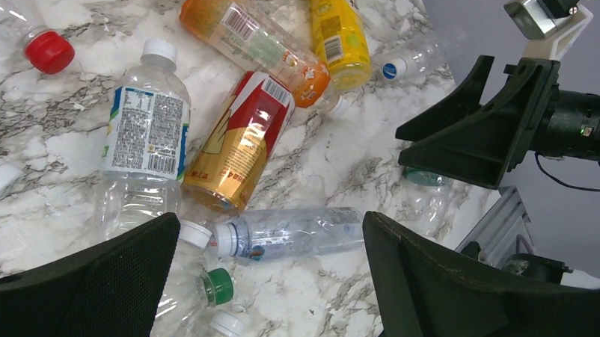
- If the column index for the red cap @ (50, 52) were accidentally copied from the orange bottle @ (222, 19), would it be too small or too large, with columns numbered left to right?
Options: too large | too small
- too large
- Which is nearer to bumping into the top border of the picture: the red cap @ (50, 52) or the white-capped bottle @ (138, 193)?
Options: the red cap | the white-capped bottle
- the red cap
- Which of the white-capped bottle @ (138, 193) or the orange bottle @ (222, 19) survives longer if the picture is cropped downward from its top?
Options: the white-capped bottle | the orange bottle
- the white-capped bottle
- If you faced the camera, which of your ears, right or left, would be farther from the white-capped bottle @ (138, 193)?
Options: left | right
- left
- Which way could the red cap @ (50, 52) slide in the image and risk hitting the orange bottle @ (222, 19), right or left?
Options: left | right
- right
